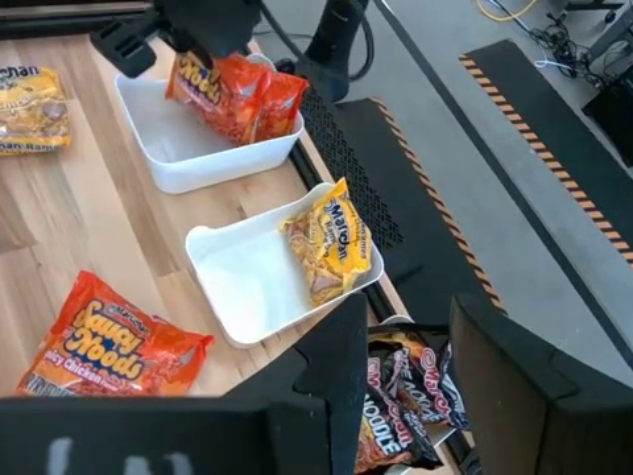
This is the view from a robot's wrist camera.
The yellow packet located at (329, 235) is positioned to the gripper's left.
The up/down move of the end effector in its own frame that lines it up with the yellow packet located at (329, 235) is 4.5 inches down.
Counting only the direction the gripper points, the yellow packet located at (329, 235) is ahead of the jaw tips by 14.6 inches.
